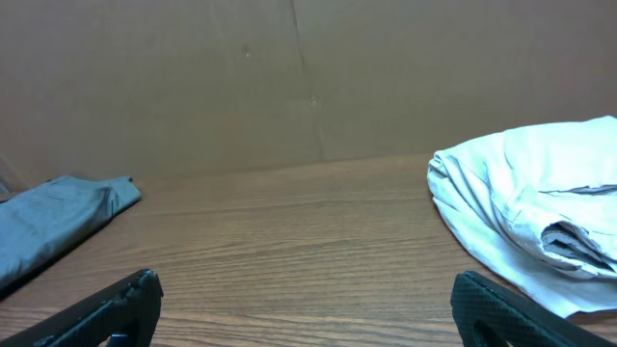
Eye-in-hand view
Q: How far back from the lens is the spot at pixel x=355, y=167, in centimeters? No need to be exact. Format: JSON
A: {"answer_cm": 61}
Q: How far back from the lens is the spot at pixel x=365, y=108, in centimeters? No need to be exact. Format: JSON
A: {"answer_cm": 58}
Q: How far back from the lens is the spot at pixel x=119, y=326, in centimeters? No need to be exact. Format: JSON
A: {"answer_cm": 8}
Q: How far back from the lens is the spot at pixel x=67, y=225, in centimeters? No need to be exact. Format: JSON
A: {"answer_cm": 52}
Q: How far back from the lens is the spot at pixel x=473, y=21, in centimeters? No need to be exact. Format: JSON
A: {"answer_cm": 49}
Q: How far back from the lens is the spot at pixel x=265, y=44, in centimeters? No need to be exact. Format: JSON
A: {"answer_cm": 56}
